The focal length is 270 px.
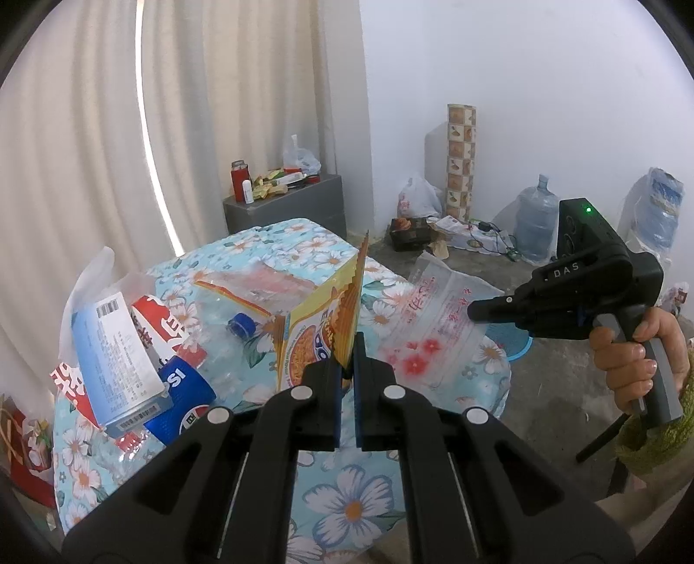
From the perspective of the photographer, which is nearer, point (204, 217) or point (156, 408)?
point (156, 408)

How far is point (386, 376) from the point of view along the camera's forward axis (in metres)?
0.09

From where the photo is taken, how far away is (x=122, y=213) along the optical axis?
2.733 feet

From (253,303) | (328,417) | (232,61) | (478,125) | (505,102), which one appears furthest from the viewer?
(478,125)

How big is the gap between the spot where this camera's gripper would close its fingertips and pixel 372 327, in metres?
0.21

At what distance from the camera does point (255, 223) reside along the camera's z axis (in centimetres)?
111.4

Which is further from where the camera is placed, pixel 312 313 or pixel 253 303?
pixel 253 303

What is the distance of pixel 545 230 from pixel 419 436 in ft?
5.33

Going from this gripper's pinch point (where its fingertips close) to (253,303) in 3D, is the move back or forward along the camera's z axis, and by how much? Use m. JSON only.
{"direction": "forward", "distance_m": 0.149}

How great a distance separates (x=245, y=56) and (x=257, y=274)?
1370 mm

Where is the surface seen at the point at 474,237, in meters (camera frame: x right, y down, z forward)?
(0.730, -0.222, 1.403)

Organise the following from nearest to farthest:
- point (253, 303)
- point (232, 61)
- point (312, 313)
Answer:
1. point (312, 313)
2. point (253, 303)
3. point (232, 61)

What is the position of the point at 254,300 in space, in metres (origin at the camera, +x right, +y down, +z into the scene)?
(-0.108, 0.028, 0.299)

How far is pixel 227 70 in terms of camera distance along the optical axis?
38.78 inches

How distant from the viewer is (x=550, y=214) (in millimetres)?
1148

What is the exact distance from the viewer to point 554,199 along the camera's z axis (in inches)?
44.30

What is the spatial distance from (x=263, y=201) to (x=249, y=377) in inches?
40.62

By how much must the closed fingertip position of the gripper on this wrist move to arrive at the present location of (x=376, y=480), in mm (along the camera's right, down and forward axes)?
(24, 133, 41)

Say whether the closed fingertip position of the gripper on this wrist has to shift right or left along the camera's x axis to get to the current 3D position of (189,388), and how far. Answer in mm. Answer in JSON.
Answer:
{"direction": "left", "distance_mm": 142}

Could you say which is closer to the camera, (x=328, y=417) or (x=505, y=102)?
(x=328, y=417)

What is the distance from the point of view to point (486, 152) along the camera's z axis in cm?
141.2

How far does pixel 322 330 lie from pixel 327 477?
149mm

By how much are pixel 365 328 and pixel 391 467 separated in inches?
7.20

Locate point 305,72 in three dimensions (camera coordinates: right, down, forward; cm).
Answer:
(-25.7, -125.6, 128.3)

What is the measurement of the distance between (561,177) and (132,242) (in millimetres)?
2287

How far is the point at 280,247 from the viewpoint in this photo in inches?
21.01

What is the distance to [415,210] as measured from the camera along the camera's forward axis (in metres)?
1.63
